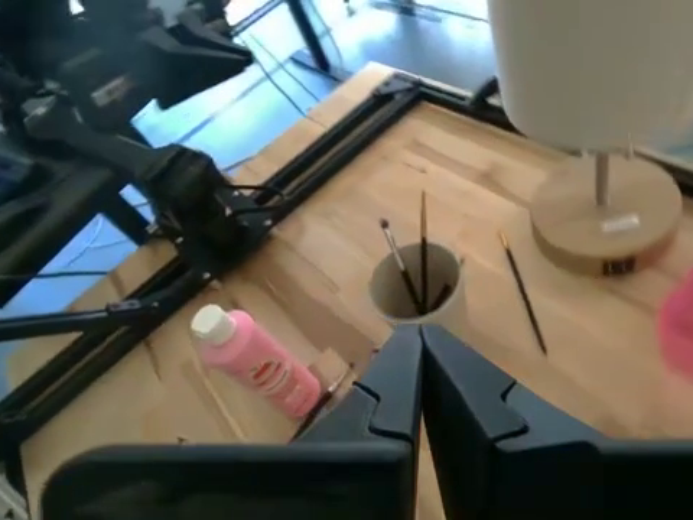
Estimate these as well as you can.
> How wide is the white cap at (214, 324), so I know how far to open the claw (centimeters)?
3.2 centimeters
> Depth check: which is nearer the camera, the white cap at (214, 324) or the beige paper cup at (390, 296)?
The white cap
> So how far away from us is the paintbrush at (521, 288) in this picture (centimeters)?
47.6 centimeters
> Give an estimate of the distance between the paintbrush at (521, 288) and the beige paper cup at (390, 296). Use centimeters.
14.6 centimeters
